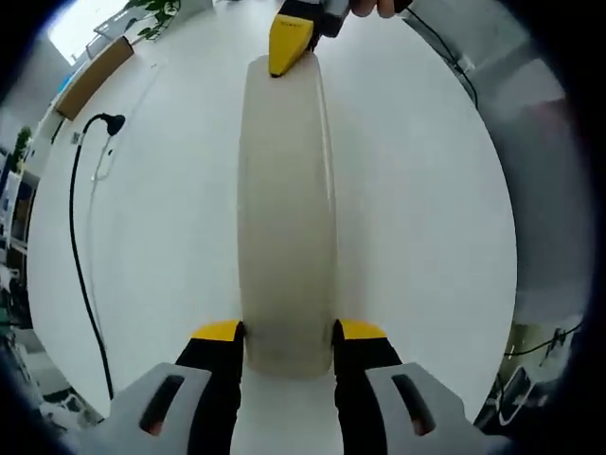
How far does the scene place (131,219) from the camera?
0.163 m

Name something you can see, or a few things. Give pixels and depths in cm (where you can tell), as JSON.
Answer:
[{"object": "plug", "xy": [115, 124]}, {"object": "white table", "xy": [425, 209], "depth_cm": 15.9}, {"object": "long cream cutlery case", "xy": [285, 209], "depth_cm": 10.6}]

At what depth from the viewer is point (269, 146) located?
0.110 m

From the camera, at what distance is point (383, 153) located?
168 millimetres

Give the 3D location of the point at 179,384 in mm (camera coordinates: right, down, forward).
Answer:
(-42, 56, 47)

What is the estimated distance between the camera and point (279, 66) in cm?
10.7

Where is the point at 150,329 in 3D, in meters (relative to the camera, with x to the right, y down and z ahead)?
(-0.145, 0.099, 0.142)

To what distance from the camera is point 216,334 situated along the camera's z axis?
3.42 inches

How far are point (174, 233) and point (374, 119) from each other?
0.746 feet

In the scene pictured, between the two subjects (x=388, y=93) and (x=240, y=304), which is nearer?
(x=240, y=304)

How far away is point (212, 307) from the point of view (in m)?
0.147

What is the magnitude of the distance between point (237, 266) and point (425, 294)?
0.165 m

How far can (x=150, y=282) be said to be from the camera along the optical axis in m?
0.151

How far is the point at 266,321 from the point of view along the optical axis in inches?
4.02

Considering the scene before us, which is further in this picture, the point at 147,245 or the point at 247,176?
the point at 147,245

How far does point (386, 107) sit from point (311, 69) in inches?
4.68

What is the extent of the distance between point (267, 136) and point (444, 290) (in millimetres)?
198

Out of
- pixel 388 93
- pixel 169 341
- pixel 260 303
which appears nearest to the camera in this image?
pixel 260 303
